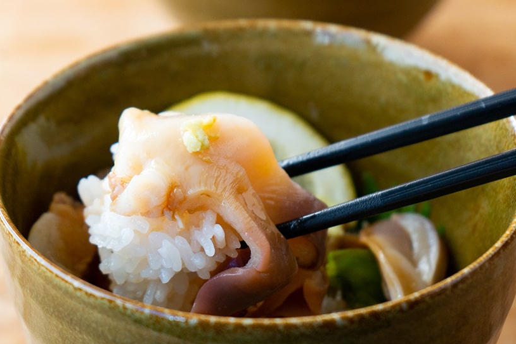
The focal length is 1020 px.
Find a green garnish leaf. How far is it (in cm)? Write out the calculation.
Location: (355, 277)
Endpoints: (334, 250), (376, 303)
Span in pixels = sqrt((376 - 334)^2 + (303 - 250)^2) = 68 px
Physical span: about 1.6 cm
Distance = focal length * physical span / span in pixels = 1020 * 1.6 / 68 = 24.0 cm
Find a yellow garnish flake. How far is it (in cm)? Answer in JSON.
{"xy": [198, 133], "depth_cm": 20.9}
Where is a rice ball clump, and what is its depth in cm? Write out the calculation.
Location: (155, 249)
Endpoints: (85, 222), (215, 269)
Span in pixels = sqrt((215 - 85)^2 + (269 - 222)^2) = 138 px
Physical span: about 2.8 cm
Distance = focal length * physical span / span in pixels = 1020 * 2.8 / 138 = 20.7 cm
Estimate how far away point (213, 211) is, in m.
0.208
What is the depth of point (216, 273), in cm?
21.2
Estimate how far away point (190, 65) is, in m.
0.268
